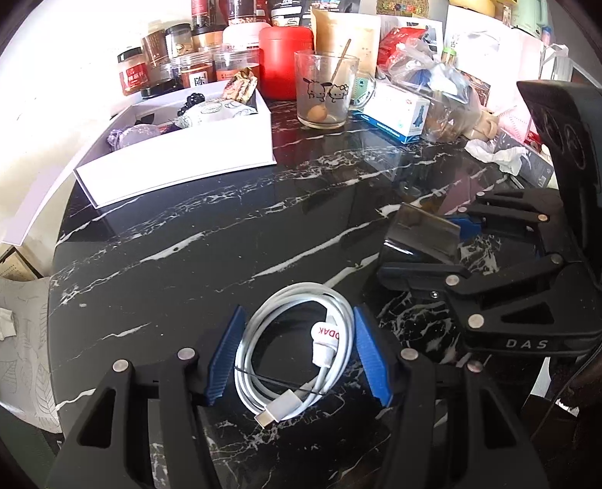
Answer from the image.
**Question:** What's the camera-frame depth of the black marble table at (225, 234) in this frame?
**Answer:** About 18.2 cm.

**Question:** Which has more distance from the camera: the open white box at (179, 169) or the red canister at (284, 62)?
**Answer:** The red canister.

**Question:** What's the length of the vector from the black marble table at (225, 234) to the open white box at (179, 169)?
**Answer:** About 10.2 cm.

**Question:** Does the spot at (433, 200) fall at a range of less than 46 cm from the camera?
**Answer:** Yes.

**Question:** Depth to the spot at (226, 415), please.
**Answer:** About 10.2 cm.

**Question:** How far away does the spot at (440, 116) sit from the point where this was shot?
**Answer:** About 27.7 cm.

